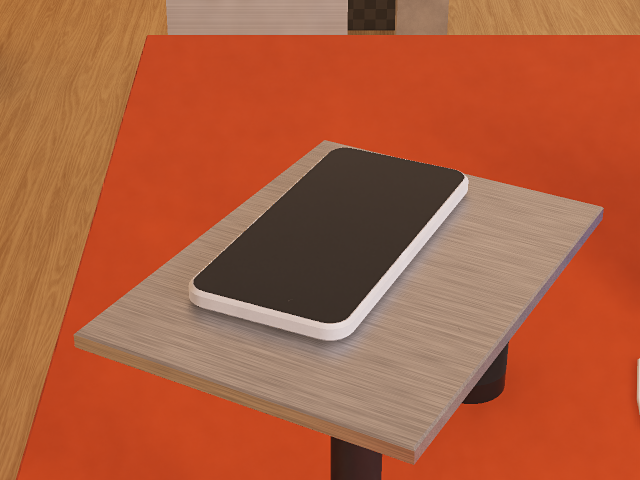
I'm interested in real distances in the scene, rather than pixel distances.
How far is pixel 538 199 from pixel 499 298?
0.305ft

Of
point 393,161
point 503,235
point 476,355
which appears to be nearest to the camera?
point 476,355

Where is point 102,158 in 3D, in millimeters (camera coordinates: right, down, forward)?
(-440, -165, 2662)

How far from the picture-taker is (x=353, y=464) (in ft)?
2.006

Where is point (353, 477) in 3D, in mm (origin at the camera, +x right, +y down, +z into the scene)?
(16, 111, 615)

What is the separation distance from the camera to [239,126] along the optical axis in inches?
49.29

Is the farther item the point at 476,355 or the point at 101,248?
the point at 101,248

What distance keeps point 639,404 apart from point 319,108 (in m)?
0.528

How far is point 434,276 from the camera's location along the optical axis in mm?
563

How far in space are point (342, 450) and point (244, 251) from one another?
0.366 ft

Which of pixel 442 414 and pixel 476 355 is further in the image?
pixel 476 355

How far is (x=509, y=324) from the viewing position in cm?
53.1

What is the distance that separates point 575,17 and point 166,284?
2978 mm

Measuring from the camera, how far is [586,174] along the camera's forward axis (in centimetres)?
116.7

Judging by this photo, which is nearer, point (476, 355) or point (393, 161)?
point (476, 355)

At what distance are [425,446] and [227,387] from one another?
78 millimetres

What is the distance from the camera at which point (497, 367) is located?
2.839 feet

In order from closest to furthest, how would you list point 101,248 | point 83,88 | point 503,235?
point 503,235
point 101,248
point 83,88

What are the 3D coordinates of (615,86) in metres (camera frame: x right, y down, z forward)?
(0.301, -0.156, 1.339)

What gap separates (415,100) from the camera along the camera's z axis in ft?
4.288

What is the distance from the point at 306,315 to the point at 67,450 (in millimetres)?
359

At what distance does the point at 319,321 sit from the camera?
1.697ft

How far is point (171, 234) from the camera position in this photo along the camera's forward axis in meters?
1.070
